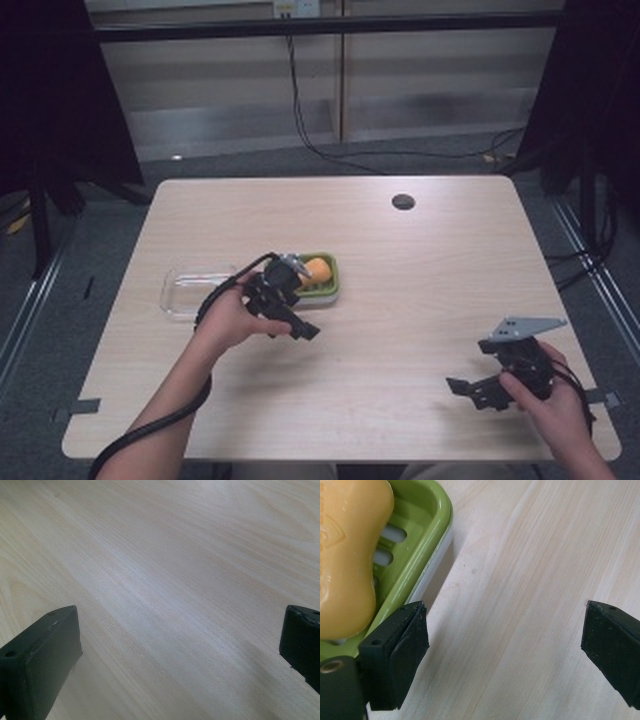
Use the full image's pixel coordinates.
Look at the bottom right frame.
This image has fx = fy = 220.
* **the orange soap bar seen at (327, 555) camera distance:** 0.096 meters.
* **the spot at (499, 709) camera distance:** 0.131 meters.
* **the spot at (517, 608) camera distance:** 0.145 meters.
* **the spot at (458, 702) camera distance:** 0.129 meters.
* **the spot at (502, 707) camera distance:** 0.131 meters.
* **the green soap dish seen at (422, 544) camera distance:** 0.111 meters.
